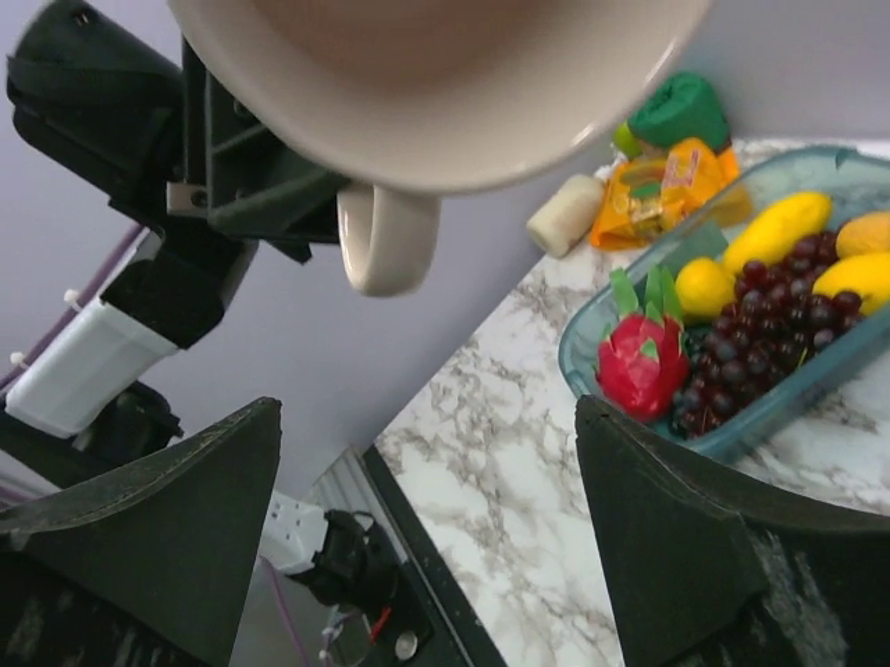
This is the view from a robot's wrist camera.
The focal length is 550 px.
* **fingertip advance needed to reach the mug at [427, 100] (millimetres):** 19
